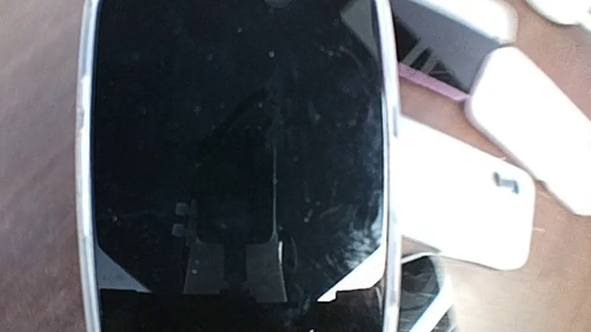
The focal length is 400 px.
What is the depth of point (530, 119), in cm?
25.2
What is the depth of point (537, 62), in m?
0.298
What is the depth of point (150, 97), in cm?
8.9
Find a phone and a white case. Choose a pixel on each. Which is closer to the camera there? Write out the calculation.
Phone: at (237, 92), depth ≈ 9.0 cm
White case: at (465, 201), depth ≈ 23.5 cm
Compare the depths: 9.0 < 23.5
Answer: phone
